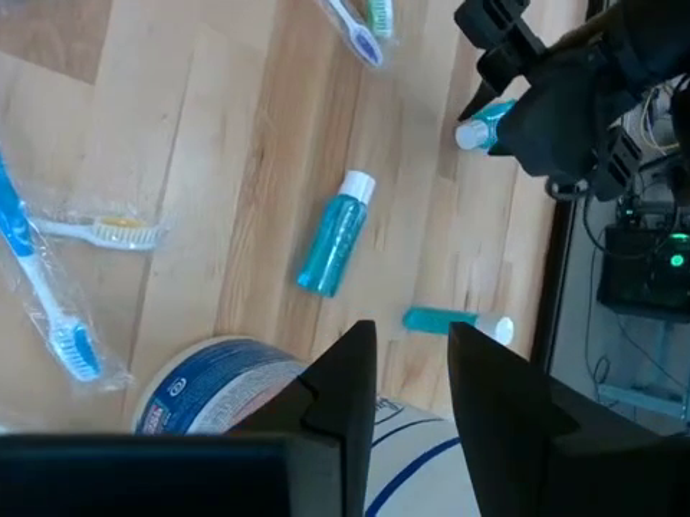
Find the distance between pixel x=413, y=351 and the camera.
around 0.411 m
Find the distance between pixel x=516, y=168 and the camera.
around 0.492 m
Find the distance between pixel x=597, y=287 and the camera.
around 2.829 m
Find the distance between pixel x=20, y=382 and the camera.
around 0.229 m
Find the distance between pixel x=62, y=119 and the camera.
around 0.231 m
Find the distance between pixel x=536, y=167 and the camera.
around 0.293 m
